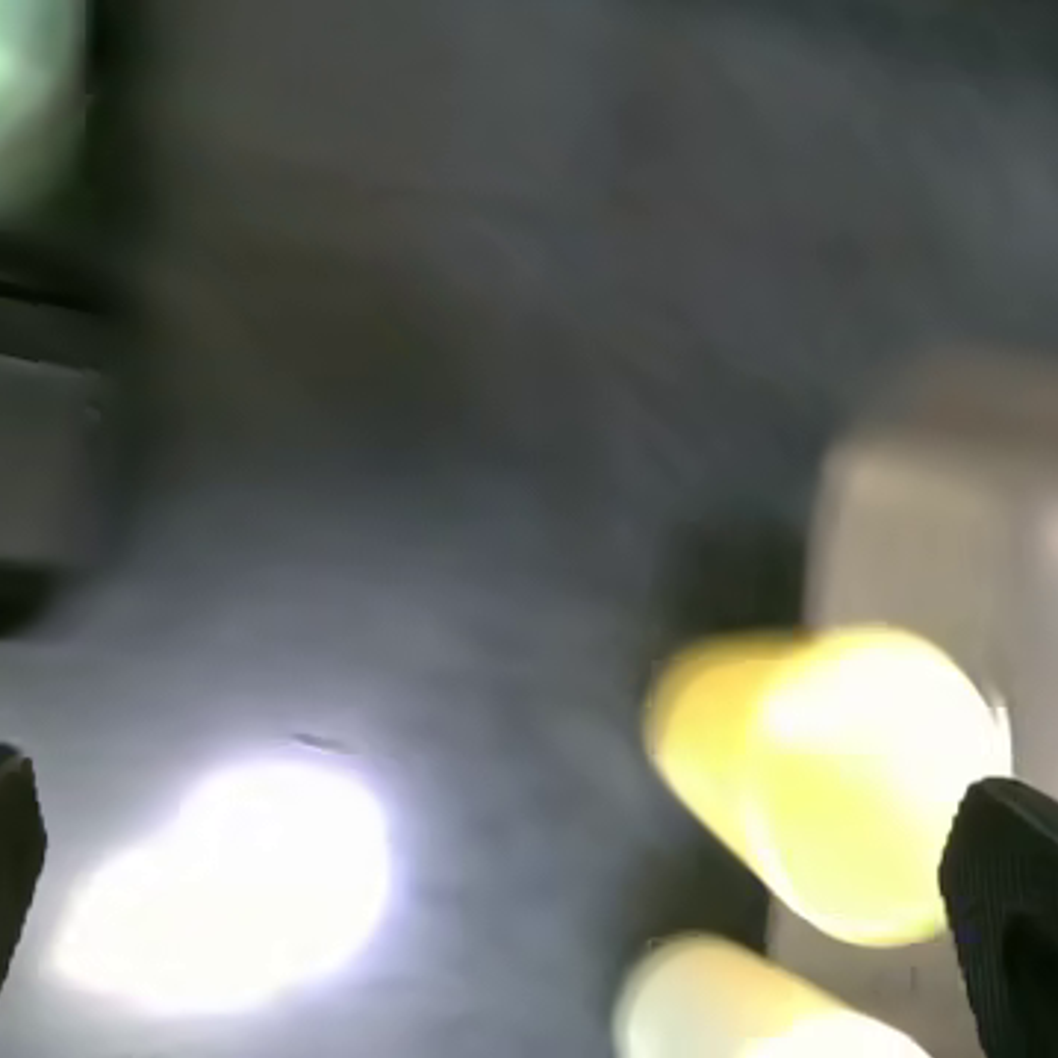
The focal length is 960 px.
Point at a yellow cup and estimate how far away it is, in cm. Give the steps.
Location: (826, 735)
Opposite edges: (744, 858), (944, 658)
Span in the image = √((944 - 744)² + (858 - 658)²) = 283 px
Actual span ≈ 7.6 cm
Distance = focal length × actual span / span in the image = 960 × 7.6 / 283 = 25.8 cm
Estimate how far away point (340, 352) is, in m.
0.30
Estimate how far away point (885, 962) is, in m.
0.34
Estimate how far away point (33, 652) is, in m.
0.27
